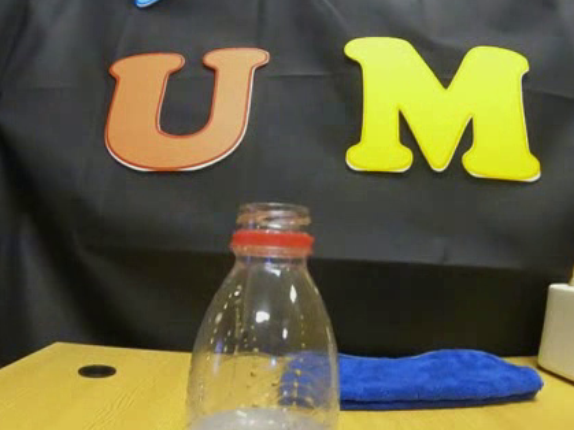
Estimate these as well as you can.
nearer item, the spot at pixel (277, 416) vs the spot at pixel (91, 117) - The spot at pixel (277, 416)
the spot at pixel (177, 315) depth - 637 mm
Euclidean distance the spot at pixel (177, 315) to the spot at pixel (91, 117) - 412 mm
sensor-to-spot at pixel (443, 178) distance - 656 mm
